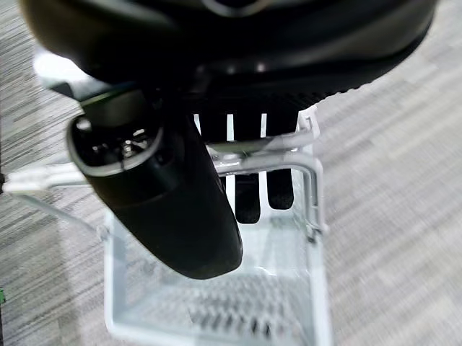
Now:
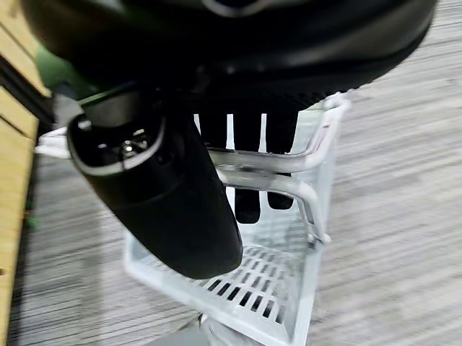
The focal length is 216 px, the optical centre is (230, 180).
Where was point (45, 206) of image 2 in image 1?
[8, 273]
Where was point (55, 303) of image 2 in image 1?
out of view
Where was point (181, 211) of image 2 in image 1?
on the gripper
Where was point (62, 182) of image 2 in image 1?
[19, 243]
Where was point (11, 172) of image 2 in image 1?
out of view
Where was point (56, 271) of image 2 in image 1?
[33, 338]
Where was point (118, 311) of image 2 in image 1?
out of view
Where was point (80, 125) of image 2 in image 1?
on the gripper
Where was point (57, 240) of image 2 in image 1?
[27, 305]
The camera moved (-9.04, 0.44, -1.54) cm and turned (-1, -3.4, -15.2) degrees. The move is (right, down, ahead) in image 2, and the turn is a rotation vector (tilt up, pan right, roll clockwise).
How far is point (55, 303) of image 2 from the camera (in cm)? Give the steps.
Same point in image 1: out of view, so can't triangulate
Estimated depth ≈ 60.8 cm
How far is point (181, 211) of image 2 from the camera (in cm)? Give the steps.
Same point in image 1: it moves with the camera, so can't triangulate
Estimated depth ≈ 6.9 cm
